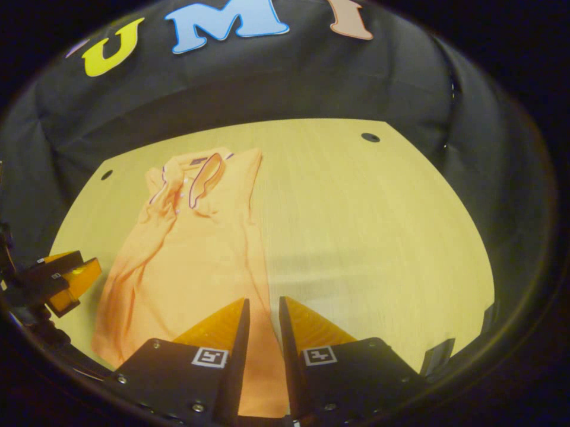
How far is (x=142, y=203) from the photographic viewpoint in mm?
333

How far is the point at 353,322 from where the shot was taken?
187 millimetres

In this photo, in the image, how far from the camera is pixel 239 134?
0.510 meters

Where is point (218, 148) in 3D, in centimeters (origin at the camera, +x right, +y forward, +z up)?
(-17.1, 45.2, 19.6)

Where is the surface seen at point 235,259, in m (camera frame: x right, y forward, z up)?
(-0.069, 0.254, -0.074)

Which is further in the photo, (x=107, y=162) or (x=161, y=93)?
(x=107, y=162)

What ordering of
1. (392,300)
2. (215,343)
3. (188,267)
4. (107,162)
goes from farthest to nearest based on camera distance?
(107,162) → (188,267) → (392,300) → (215,343)

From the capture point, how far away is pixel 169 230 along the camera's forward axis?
0.942 feet

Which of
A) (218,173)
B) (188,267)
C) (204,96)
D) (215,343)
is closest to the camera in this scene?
(215,343)

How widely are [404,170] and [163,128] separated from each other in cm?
74.5

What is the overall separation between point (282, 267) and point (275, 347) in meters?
0.123

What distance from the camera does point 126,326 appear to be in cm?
16.2

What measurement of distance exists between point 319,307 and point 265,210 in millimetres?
190

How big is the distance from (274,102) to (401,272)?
59.6 centimetres

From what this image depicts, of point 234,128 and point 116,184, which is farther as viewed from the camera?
point 234,128

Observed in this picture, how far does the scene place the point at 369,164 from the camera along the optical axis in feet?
1.282

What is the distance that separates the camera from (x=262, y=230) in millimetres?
287

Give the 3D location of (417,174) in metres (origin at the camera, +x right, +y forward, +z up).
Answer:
(0.322, 0.367, 0.108)

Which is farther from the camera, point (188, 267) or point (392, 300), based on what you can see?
point (188, 267)

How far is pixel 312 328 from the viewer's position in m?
0.095

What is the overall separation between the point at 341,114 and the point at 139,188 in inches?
26.37

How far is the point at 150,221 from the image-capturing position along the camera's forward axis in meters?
0.296

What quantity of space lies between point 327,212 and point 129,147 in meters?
0.771
